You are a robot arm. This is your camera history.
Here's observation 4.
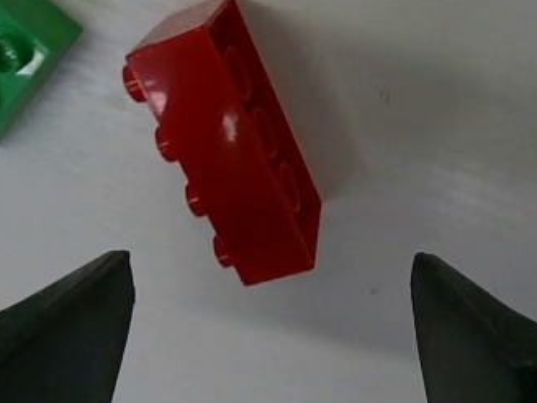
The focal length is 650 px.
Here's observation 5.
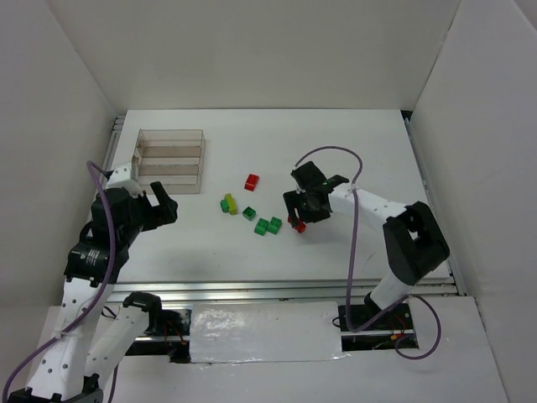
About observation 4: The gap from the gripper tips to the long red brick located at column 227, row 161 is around 27 mm.
